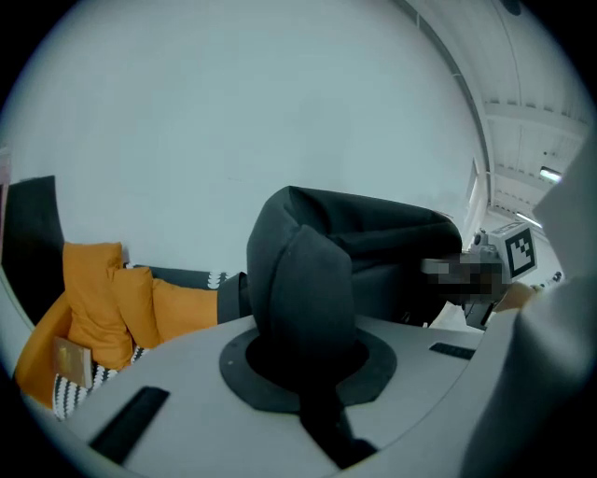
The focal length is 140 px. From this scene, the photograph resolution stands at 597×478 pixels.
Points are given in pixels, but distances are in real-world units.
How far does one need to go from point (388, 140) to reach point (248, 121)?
24.41 inches

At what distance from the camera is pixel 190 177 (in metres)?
0.365

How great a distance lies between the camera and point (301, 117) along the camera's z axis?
399 mm

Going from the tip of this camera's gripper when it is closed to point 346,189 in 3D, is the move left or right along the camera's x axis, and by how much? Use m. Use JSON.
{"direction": "right", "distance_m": 0.192}

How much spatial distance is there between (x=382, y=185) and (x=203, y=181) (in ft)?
2.500

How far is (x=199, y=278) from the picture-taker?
0.466 meters

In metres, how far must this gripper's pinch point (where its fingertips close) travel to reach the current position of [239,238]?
0.455

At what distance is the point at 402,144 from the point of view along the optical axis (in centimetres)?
55.8

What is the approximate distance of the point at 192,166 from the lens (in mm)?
354

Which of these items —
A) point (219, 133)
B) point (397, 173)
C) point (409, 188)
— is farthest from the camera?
point (409, 188)

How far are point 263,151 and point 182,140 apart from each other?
268mm

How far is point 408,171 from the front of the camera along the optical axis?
63.5cm

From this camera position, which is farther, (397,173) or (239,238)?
(397,173)

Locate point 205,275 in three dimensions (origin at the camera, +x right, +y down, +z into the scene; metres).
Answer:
(-0.366, 0.149, 0.482)

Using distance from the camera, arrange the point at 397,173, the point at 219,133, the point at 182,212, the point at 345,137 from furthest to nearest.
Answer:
the point at 397,173, the point at 345,137, the point at 182,212, the point at 219,133

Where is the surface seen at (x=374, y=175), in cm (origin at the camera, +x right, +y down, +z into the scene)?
(35.0, -29.2, 57.6)

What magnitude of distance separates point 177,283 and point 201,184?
1.226ft

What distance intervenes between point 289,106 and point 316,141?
0.505 ft

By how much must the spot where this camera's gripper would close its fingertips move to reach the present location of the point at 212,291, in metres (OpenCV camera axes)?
(-0.315, 0.137, 0.323)

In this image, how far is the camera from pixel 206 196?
0.406 meters

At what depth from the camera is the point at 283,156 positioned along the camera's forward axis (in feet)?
1.436

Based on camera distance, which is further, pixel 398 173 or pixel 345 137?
pixel 398 173

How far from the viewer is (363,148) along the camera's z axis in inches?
20.11

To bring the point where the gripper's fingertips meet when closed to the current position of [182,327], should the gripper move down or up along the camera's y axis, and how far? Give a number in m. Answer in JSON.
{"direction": "down", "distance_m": 0.237}

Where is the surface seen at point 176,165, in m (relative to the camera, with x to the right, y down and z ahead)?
(-0.388, -0.229, 0.333)

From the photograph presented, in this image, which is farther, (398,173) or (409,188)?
(409,188)

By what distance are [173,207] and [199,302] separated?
32.6cm
